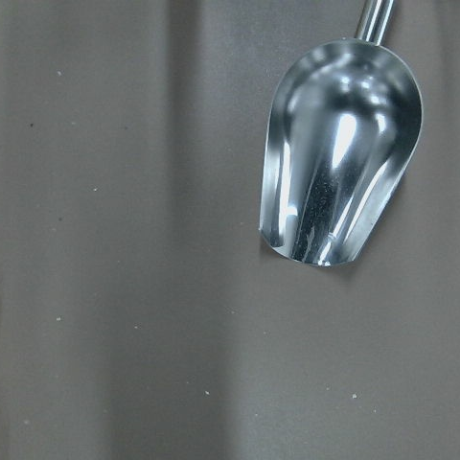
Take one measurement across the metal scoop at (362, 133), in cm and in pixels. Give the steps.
Physical size ≈ 9.6 cm
Endpoints: (269, 120), (417, 142)
Apparent size = √((417 − 269)² + (142 − 120)²) = 150 px
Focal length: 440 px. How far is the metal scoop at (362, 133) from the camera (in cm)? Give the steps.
Distance from the camera = focal length × physical size ÷ apparent size = 440 × 9.6 ÷ 150 = 28.2 cm
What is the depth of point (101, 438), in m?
0.312
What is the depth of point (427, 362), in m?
0.313
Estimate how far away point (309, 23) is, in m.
0.330
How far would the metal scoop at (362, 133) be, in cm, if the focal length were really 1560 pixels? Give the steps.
Distance from the camera = focal length × physical size ÷ apparent size = 1560 × 9.6 ÷ 150 = 99.8 cm
